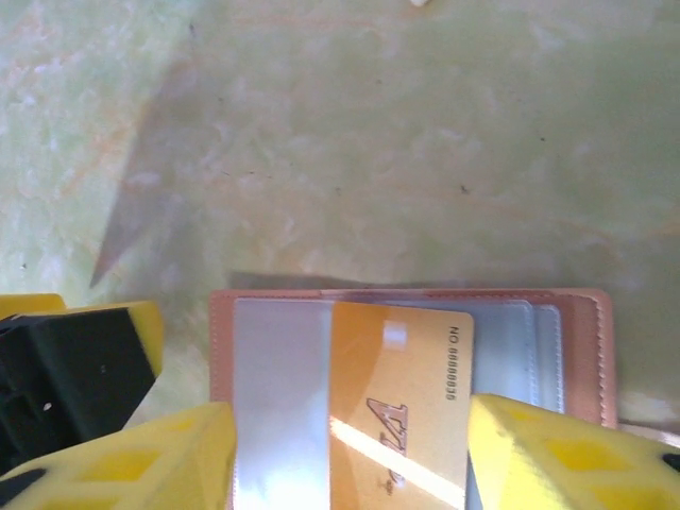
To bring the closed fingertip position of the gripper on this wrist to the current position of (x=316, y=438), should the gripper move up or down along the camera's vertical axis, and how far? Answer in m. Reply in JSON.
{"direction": "down", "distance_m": 0.037}

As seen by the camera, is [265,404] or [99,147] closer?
[265,404]

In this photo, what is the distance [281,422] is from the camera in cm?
17.6

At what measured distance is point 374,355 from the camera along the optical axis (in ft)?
0.493

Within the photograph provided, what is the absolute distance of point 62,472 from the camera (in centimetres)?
6.4

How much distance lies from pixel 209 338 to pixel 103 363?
5.5 cm

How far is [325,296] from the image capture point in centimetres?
17.8

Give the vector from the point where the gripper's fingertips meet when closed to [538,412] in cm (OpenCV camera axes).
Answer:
(3.6, -0.6, -1.4)

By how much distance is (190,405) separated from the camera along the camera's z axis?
0.214 metres

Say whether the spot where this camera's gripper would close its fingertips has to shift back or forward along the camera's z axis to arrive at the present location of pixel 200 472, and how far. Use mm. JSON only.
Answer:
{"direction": "back", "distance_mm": 18}

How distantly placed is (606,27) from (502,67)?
32mm

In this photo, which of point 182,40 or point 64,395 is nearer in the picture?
point 64,395

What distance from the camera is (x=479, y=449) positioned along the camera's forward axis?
0.287ft

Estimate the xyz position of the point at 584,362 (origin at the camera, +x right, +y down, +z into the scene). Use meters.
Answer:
(0.077, 0.034, 0.130)

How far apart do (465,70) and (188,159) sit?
149 mm

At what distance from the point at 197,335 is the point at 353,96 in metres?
0.141

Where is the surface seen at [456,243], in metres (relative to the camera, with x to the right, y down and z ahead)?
(0.042, -0.004, 0.152)

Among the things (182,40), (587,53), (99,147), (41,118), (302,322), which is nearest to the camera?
(587,53)

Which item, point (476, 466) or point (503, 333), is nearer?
point (476, 466)

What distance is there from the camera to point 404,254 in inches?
6.37

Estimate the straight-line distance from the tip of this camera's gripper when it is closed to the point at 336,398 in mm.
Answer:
71

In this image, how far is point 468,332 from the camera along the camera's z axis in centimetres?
13.5

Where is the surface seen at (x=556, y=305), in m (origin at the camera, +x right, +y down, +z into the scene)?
(0.070, 0.016, 0.135)

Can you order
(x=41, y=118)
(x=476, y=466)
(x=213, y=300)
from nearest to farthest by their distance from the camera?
(x=476, y=466)
(x=213, y=300)
(x=41, y=118)

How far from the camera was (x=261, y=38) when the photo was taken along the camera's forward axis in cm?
20.3

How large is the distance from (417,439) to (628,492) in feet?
0.299

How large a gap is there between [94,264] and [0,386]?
0.136 meters
